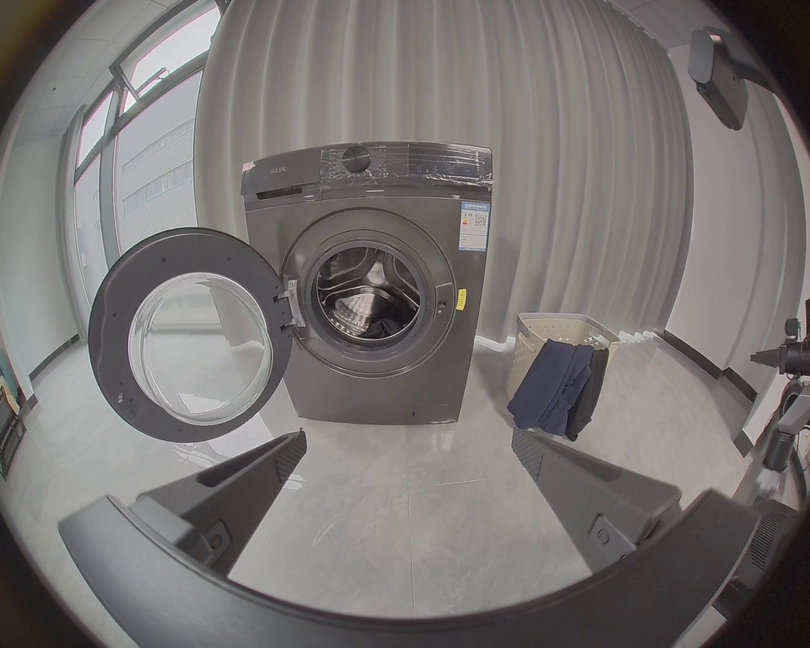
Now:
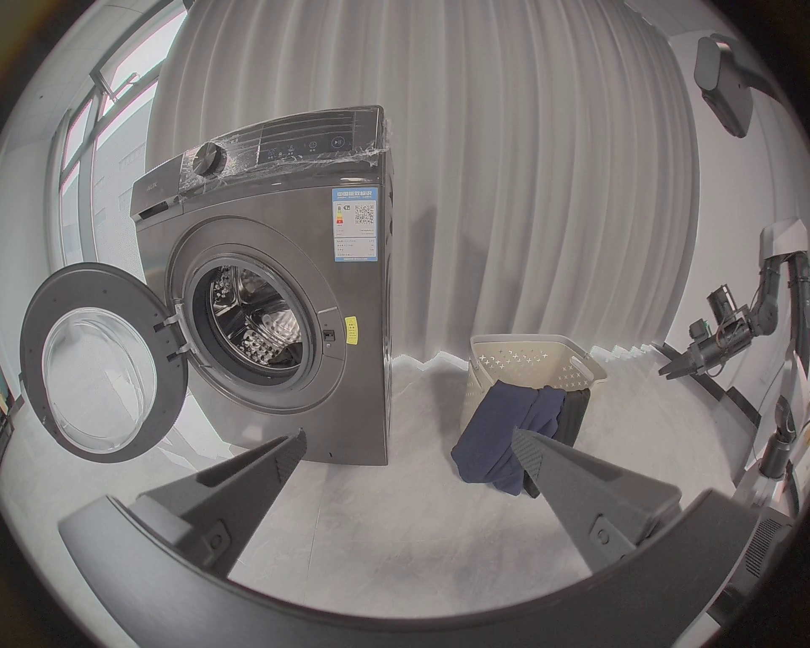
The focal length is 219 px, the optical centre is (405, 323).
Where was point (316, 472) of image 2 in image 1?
[397, 433]
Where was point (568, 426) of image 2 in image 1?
[596, 376]
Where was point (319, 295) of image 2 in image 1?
[440, 274]
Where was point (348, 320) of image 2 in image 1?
[460, 292]
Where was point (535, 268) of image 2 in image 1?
[555, 263]
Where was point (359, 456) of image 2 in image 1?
[437, 413]
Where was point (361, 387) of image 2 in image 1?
[458, 345]
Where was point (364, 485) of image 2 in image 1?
[441, 439]
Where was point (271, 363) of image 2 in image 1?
[363, 337]
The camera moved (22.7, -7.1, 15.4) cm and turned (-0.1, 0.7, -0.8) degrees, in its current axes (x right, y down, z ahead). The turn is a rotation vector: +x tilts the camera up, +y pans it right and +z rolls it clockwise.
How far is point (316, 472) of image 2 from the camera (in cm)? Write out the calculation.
Match in image 1: (397, 433)
Lens distortion: too large to triangulate
Depth by eye: about 56.0 cm
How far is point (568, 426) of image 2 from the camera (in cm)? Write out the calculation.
Match in image 1: (596, 376)
Lens distortion: too large to triangulate
Depth by eye: about 43.2 cm
